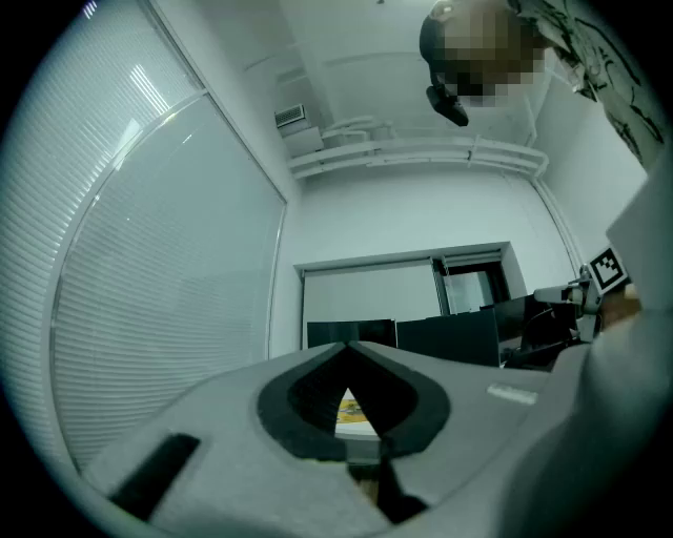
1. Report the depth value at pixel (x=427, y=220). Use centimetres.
134.3 cm
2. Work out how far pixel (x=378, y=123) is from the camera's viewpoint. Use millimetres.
1283 mm
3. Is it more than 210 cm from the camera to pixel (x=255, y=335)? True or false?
false
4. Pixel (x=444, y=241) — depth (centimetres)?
123.5 cm
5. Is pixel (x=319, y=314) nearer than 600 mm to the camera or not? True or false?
false
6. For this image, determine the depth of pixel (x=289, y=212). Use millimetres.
1496 mm
